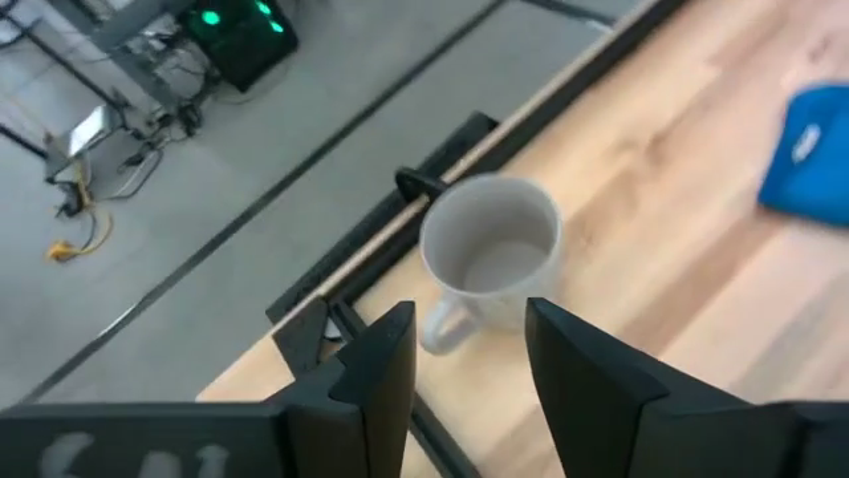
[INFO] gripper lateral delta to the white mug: right 5 cm
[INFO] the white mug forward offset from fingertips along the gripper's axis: 28 cm
